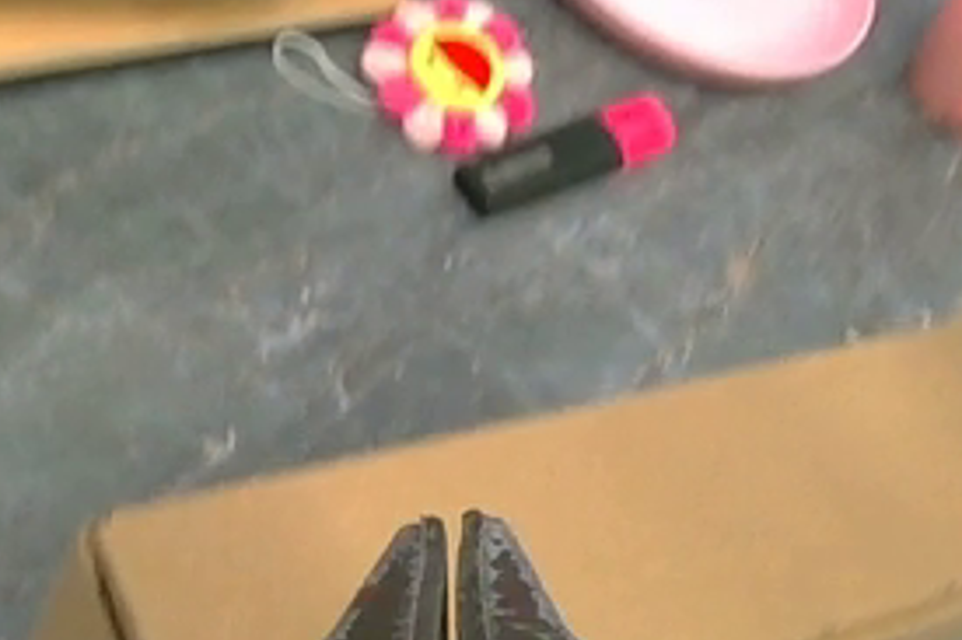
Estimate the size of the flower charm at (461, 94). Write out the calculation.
Actual span ~ 6.8 cm
Opposite edges: (416, 3), (490, 150)
Span in the image = sqrt((490 - 416)**2 + (150 - 3)**2) = 165 px
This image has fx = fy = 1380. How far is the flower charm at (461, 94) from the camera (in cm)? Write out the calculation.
Distance from the camera = focal length * actual span / span in the image = 1380 * 6.8 / 165 = 56.9 cm
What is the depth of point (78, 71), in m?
0.49
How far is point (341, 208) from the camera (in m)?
0.51
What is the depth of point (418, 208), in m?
0.53
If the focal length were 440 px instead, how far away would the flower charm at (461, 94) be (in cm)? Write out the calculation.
Distance from the camera = focal length * actual span / span in the image = 440 * 6.8 / 165 = 18.1 cm
